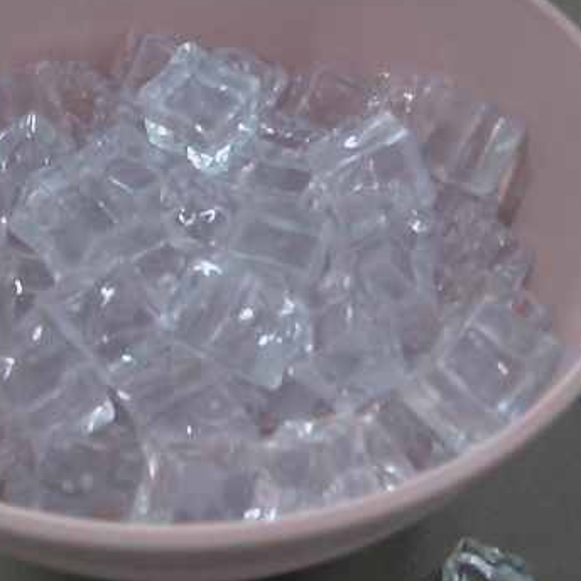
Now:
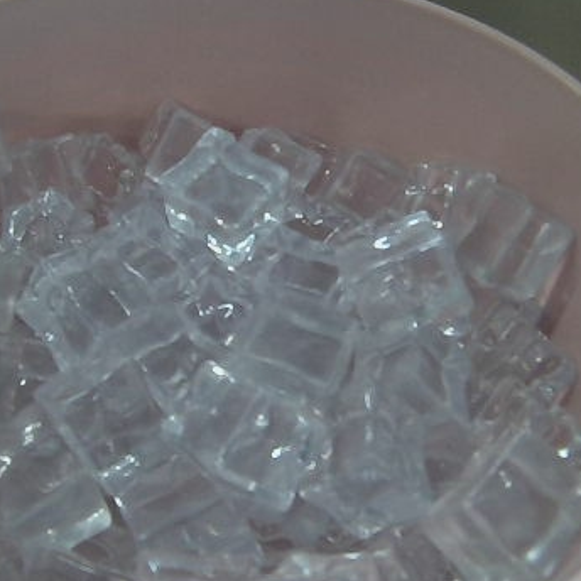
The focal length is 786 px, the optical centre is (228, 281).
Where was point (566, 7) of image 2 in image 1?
out of view
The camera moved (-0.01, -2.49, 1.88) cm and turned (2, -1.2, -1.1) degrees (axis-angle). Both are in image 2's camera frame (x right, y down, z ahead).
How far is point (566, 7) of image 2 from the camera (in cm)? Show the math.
Match in image 1: out of view, so can't triangulate
Estimated depth ~ 40.3 cm
